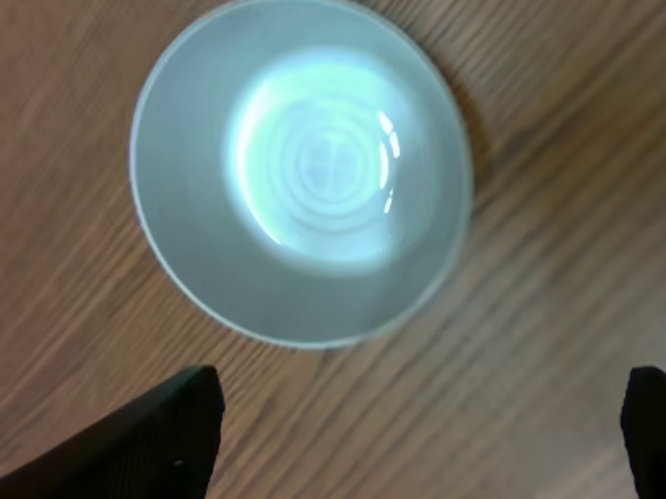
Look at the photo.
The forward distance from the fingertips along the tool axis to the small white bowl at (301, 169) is 13.7 centimeters.
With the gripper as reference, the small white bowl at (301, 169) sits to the left.
